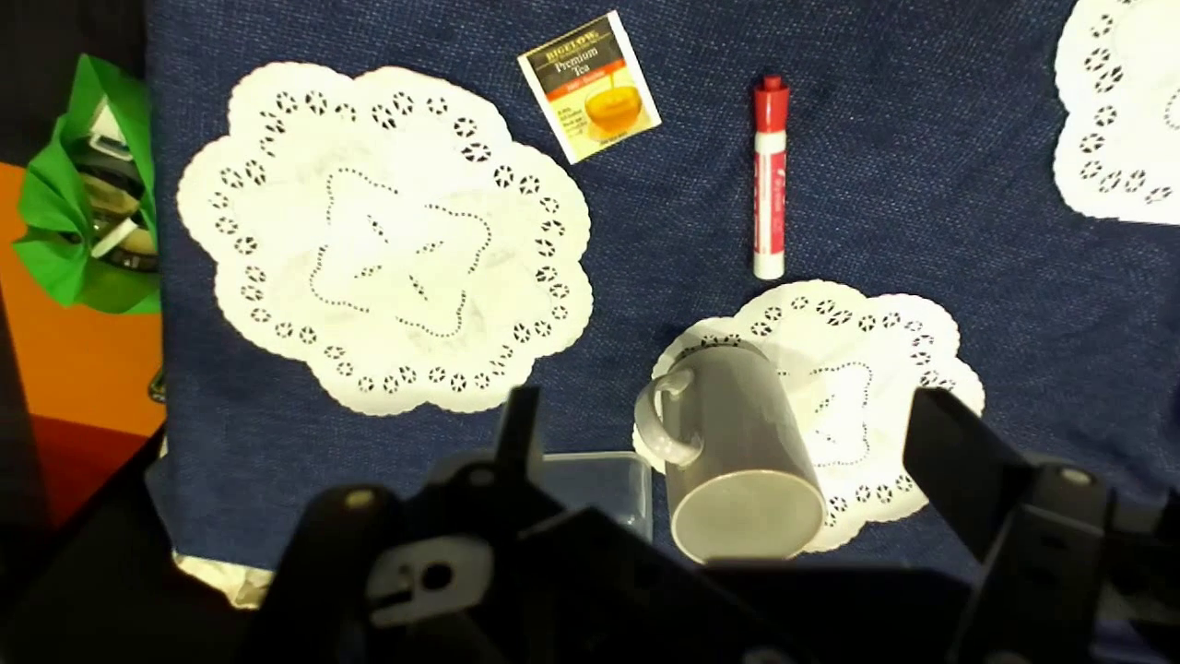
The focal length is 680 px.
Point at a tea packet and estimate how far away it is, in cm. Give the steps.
Location: (595, 87)
Endpoints: (543, 110), (639, 66)
Span in the image = sqrt((639 - 543)^2 + (110 - 66)^2) = 106 px
Actual span: about 5.5 cm
Depth = focal length * actual span / span in the image = 680 * 5.5 / 106 = 35.3 cm
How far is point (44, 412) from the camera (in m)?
1.413
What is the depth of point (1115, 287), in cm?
43.9
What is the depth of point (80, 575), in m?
0.685
